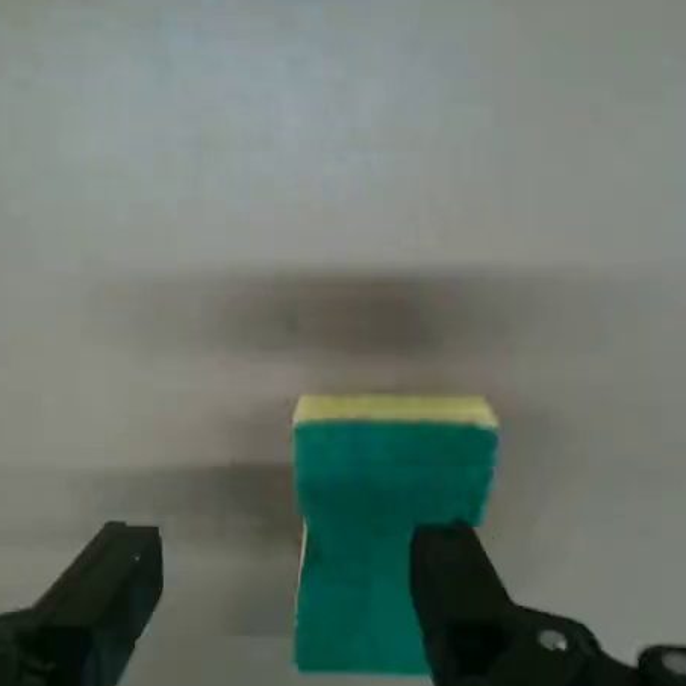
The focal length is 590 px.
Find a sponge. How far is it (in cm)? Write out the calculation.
Location: (388, 465)
Edge pixels: (396, 397), (396, 673)
Size in pixels = 673 - 397 = 276 px
Physical size ~ 10.2 cm
Distance = focal length * physical size / size in pixels = 590 * 10.2 / 276 = 21.8 cm
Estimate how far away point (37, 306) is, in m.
0.214
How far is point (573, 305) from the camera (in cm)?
21.4
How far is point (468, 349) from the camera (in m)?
0.218
